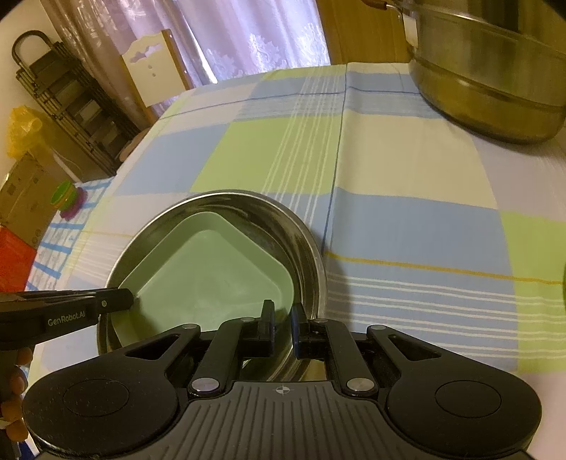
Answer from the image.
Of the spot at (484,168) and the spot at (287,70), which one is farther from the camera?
The spot at (287,70).
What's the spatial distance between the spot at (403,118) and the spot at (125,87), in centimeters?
205cm.
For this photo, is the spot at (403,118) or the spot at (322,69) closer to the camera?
The spot at (403,118).
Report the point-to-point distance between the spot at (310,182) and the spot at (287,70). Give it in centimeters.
35cm.
